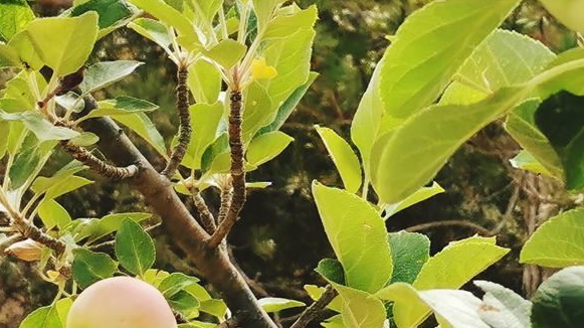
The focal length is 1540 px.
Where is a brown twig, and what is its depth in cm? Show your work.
Location: (181, 122)
Opposite edges: (172, 176), (186, 65)
Apparent span = √((186 − 172)² + (176 − 65)²) = 112 px
Actual span ≈ 6.6 cm
Distance = focal length × actual span ÷ apparent span = 1540 × 6.6 ÷ 112 = 90.8 cm
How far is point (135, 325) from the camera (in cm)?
87.7
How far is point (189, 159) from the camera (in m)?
0.941
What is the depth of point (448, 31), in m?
0.514
